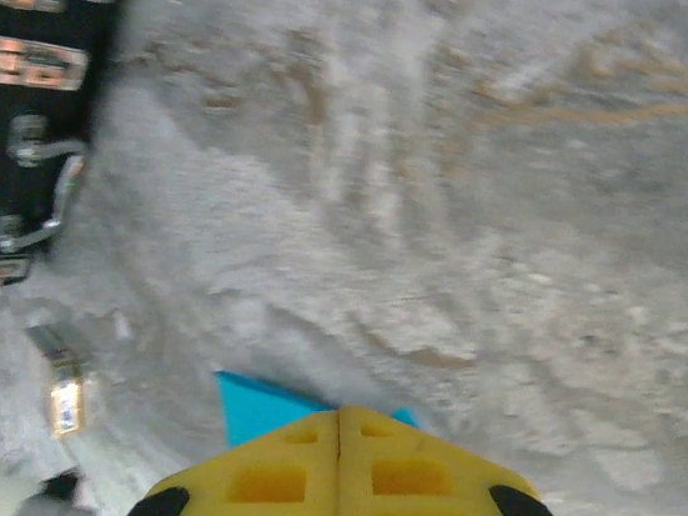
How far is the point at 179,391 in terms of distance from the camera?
0.23 metres

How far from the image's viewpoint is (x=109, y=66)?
0.796ft

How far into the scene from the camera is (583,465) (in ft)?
0.33

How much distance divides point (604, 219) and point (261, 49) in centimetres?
11.6

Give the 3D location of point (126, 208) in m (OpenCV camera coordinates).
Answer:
(-0.114, -0.026, 0.251)

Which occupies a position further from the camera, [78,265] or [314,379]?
[78,265]

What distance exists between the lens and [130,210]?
0.817 ft

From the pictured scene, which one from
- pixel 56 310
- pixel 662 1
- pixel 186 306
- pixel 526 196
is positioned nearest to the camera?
pixel 662 1

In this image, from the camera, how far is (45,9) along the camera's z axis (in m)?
0.20

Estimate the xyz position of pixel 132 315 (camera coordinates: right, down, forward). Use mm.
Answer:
(-115, 31, 264)

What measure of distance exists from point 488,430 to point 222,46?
15.0cm

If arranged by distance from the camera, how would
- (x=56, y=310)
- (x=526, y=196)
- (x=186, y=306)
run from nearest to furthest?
(x=526, y=196) < (x=186, y=306) < (x=56, y=310)

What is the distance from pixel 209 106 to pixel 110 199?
0.12m

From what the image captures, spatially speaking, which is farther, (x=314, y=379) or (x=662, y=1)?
(x=314, y=379)

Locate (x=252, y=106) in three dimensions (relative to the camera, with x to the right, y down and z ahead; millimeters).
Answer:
(-31, -51, 164)

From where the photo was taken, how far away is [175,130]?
0.667 ft

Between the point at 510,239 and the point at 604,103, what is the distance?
0.03 m

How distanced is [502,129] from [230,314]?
127 mm

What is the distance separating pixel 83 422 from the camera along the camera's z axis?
1.183 feet

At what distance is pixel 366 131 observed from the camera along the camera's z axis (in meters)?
0.13

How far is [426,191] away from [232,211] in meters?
0.09

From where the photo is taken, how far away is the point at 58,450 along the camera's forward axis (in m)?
0.43
